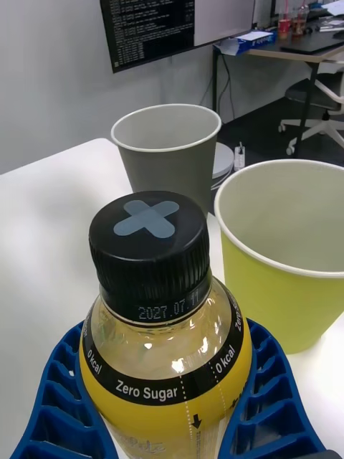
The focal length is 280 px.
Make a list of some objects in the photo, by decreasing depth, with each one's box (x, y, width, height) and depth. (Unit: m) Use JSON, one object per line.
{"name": "white power strip", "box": [234, 142, 12, 29], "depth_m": 2.314}
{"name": "white round device", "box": [212, 142, 22, 37], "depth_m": 2.240}
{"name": "plastic drink cup", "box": [278, 19, 13, 20], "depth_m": 1.948}
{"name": "office chair", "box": [279, 72, 65, 83], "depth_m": 1.899}
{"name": "black laptop", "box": [280, 32, 64, 23], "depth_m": 1.767}
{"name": "desk", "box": [212, 41, 132, 117], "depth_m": 1.767}
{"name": "black monitor", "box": [100, 0, 155, 72], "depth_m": 1.460}
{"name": "gray paper cup", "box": [111, 104, 110, 111], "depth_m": 0.659}
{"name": "desk", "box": [0, 139, 344, 320], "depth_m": 0.575}
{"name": "lime green paper cup", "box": [215, 159, 129, 194], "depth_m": 0.461}

